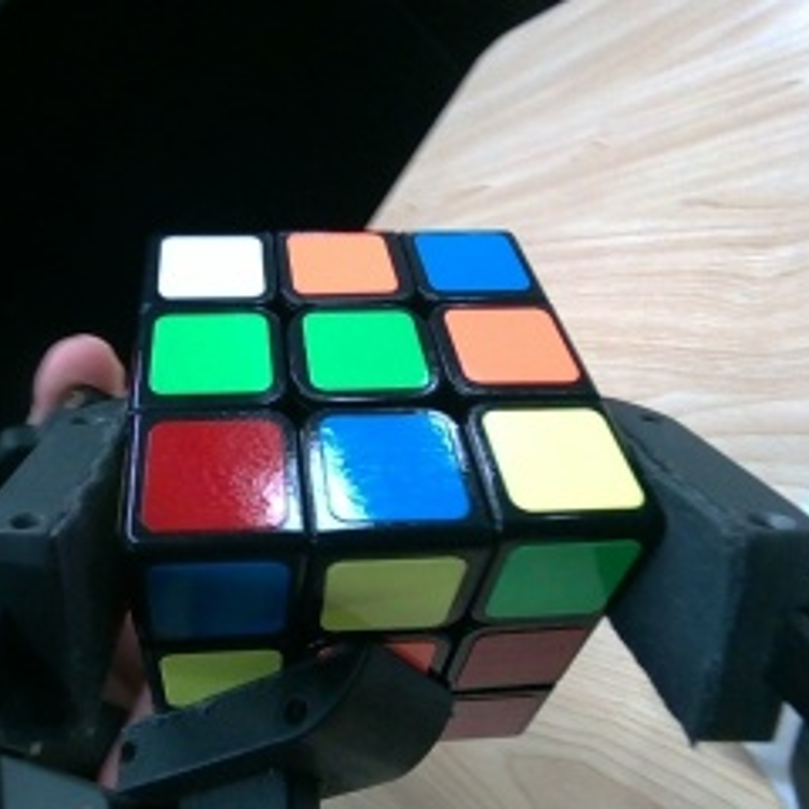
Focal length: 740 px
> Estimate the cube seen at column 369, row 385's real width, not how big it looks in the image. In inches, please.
Around 2.1 in across.
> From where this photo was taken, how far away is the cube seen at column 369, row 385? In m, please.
It's 0.084 m away.
